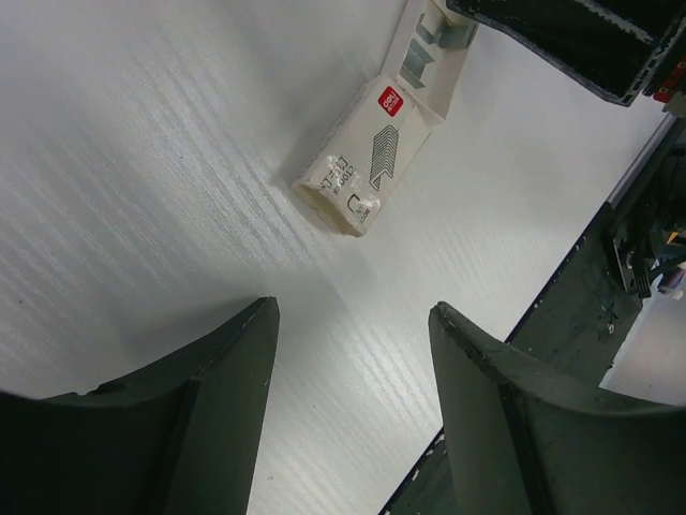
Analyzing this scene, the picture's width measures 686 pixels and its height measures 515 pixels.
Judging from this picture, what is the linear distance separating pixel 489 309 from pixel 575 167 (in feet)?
0.369

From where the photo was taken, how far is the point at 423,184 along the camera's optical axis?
188mm

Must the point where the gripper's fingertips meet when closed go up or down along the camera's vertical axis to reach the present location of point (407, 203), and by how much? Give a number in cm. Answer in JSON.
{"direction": "up", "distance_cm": 4.3}

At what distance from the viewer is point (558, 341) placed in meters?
0.277

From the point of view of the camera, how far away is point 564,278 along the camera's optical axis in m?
0.272

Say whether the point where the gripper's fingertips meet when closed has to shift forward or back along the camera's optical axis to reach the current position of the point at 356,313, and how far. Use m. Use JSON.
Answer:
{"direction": "forward", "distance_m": 0.027}

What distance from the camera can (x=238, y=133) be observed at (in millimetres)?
136

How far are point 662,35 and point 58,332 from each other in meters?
0.196

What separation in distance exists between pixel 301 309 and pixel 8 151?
0.099 meters

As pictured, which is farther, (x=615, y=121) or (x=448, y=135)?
(x=615, y=121)

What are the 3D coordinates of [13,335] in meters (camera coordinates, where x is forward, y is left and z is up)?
(0.109, 0.088, -0.020)

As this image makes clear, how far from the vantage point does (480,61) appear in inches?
7.80

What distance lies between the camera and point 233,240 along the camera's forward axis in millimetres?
140

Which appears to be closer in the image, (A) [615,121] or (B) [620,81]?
(B) [620,81]

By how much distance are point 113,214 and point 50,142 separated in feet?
0.076

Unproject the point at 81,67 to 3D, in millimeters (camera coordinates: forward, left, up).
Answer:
(109, 70, 50)

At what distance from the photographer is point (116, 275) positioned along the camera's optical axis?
0.397 ft

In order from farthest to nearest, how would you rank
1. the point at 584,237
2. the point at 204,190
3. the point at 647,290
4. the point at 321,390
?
the point at 647,290, the point at 584,237, the point at 321,390, the point at 204,190

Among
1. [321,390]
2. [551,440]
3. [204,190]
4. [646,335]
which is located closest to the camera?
[551,440]

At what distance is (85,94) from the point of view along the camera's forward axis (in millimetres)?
111

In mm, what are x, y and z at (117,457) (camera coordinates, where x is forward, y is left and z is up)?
(56, 31, -27)

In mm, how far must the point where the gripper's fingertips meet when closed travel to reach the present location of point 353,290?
25

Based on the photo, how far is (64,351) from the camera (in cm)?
11.6

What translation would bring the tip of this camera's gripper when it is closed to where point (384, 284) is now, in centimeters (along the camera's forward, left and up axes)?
(3.4, -1.5, 0.8)

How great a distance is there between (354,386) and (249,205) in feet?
0.299

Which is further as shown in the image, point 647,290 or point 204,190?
point 647,290

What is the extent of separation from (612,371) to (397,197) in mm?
278
